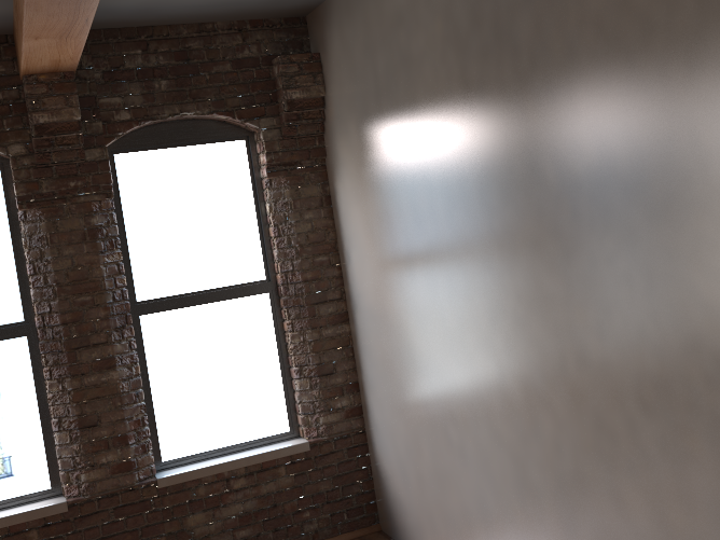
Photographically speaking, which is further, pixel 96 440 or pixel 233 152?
pixel 233 152

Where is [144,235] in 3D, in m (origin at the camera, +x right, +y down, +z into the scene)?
(-1.33, -0.22, 6.06)

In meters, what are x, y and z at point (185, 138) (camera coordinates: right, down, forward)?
(-1.09, -0.83, 6.09)

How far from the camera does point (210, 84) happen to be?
5934mm

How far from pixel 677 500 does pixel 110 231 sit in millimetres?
3812

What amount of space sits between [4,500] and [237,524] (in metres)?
1.35

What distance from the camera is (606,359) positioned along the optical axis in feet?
11.5

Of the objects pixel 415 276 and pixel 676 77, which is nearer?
pixel 676 77

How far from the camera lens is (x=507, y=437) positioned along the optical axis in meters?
4.39

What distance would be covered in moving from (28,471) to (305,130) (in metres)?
2.62

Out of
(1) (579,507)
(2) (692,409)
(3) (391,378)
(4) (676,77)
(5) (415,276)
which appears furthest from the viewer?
(3) (391,378)

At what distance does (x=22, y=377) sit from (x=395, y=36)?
9.82 ft

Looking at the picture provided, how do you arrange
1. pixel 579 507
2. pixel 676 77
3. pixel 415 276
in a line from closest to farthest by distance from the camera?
pixel 676 77 → pixel 579 507 → pixel 415 276

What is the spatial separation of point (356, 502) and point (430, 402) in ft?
4.74

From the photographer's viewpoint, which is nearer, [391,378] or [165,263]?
[391,378]

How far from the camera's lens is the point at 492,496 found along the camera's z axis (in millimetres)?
4650

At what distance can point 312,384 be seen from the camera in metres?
6.26

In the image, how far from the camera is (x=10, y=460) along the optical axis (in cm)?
581

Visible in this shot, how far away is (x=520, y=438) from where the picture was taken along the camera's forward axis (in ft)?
14.0

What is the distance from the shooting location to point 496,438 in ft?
14.7

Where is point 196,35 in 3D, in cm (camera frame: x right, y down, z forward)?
(-100, -145, 590)

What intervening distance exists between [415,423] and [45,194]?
2.51m

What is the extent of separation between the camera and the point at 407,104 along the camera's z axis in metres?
4.82
